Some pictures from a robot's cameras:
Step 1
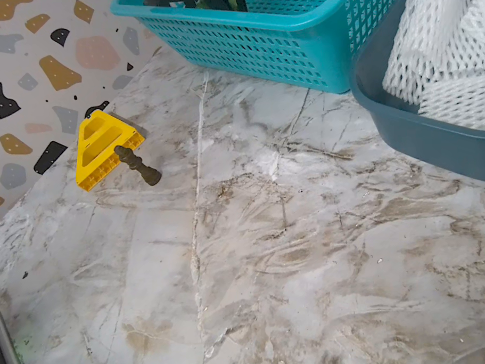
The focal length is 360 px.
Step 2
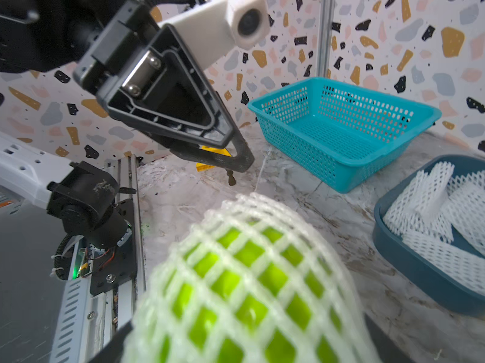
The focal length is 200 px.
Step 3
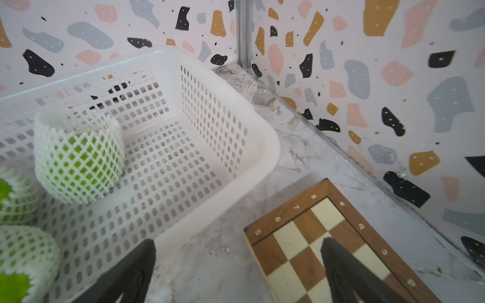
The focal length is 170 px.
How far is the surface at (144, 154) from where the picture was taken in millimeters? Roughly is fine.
Close to 268 mm.
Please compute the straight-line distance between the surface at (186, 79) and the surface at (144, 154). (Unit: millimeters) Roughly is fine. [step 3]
It's about 128 mm.
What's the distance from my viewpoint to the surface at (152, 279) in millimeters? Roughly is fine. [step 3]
About 180 mm from the camera.
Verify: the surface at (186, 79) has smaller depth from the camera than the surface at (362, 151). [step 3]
yes
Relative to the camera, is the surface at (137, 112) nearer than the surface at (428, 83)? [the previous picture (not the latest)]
yes
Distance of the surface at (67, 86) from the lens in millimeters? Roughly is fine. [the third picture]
It's about 219 mm away.
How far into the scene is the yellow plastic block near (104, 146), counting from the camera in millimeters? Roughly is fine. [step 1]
I'd say 557 mm.
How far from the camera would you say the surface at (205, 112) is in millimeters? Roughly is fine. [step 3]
241 mm, roughly.
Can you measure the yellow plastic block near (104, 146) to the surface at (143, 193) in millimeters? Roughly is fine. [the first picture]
~134 mm
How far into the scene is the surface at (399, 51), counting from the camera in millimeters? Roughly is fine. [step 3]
Roughly 213 mm from the viewpoint.
